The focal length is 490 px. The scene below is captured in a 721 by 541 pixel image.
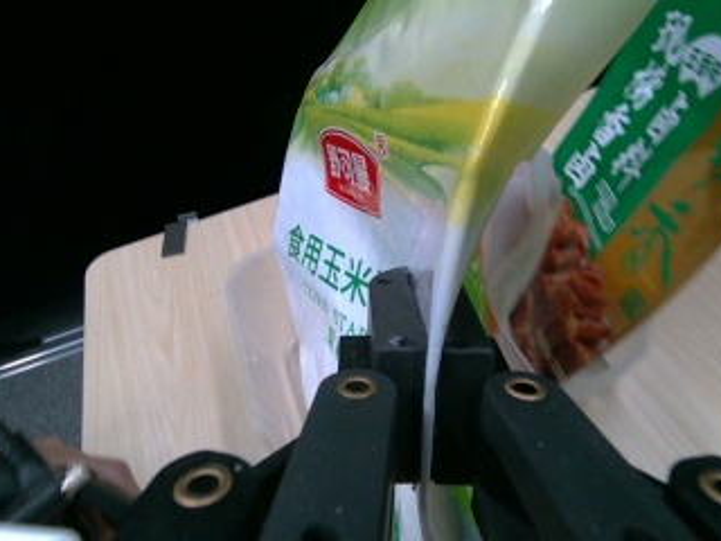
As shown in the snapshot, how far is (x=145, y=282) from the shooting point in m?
0.44

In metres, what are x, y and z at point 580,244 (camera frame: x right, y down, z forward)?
(0.126, -0.015, 0.280)

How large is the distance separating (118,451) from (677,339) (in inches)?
15.70

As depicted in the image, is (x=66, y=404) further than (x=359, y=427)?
Yes

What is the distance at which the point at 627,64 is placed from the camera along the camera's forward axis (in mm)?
281

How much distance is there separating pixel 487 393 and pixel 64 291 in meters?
1.20

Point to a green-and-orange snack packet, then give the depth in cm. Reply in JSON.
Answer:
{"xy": [663, 158], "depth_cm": 23.4}

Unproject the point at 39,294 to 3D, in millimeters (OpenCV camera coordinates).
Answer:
(-693, 51, 1053)

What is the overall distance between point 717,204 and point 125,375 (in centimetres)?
39.2

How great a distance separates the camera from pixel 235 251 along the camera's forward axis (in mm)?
456

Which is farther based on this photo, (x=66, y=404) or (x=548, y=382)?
(x=66, y=404)

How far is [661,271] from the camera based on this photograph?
217 mm

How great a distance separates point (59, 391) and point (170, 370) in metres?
0.99

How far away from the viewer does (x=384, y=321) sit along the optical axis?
8.5 centimetres

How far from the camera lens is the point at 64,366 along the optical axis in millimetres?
1209

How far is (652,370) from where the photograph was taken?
32.8 cm

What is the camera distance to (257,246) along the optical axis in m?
0.46

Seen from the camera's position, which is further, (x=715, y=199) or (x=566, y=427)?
(x=715, y=199)
